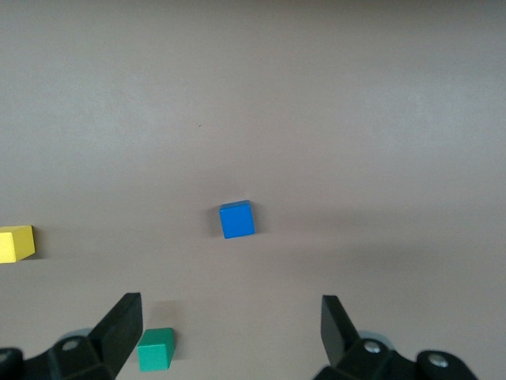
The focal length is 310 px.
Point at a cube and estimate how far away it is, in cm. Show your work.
Pixel: (155, 347)
Edge pixels: (138, 351), (174, 348)
Span in the image = sqrt((174 - 138)**2 + (351 - 348)**2) = 36 px
Physical span ~ 6.3 cm
Distance from the camera = focal length * physical span / span in the image = 310 * 6.3 / 36 = 54.2 cm
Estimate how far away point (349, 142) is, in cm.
53.5
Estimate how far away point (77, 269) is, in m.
0.539
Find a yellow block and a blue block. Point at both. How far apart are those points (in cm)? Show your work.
Yellow block: at (16, 239), depth ~ 48.6 cm
Blue block: at (236, 215), depth ~ 49.3 cm
Difference across the image ~ 35.3 cm
Depth difference = 49.3 - 48.6 = 0.7 cm
Distance = sqrt(difference across the image**2 + depth difference**2) = sqrt(35.3**2 + 0.7**2) = 35.3 cm
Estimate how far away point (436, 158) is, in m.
0.547
